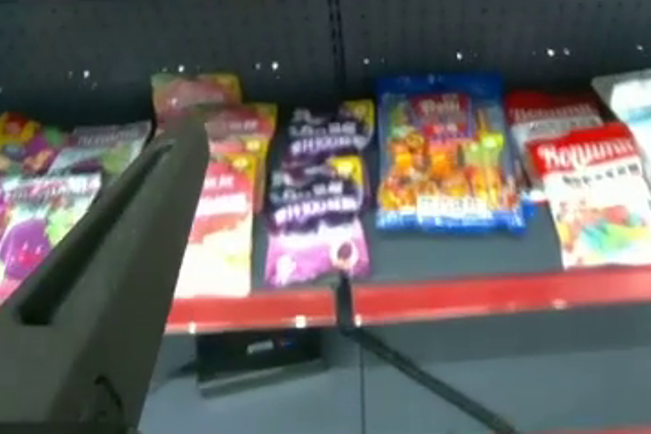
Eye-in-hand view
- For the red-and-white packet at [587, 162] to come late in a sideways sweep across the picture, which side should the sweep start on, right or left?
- left
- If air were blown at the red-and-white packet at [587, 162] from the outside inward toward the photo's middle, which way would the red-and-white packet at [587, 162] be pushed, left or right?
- left
